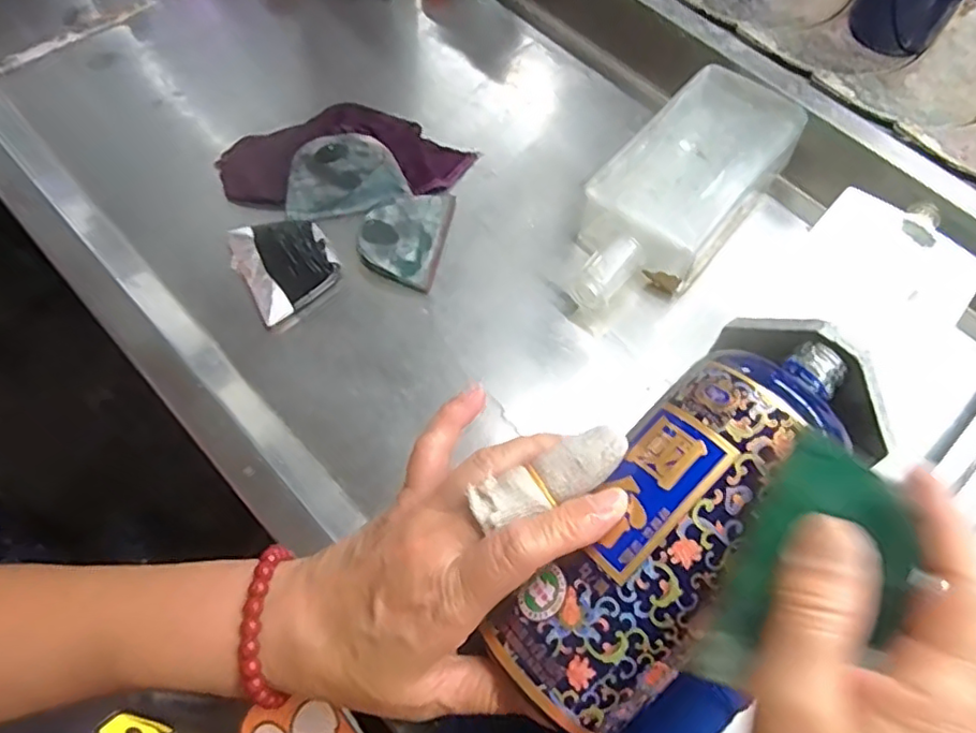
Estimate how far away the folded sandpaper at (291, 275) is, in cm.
44.1
